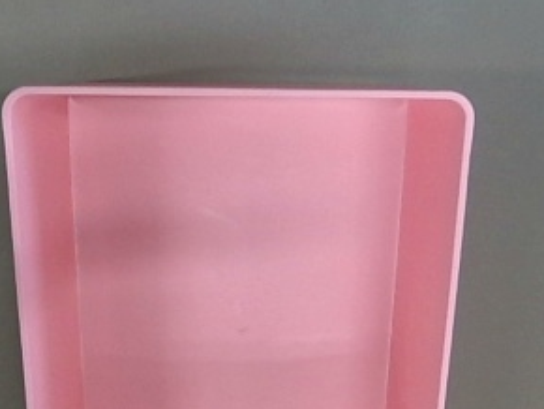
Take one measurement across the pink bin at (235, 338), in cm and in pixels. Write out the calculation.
Physical span: about 24.2 cm
Opposite edges: (23, 344), (449, 344)
Apparent span = 449 - 23 = 426 px
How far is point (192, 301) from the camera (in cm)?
50.3
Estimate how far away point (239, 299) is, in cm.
50.3
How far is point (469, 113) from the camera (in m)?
0.374
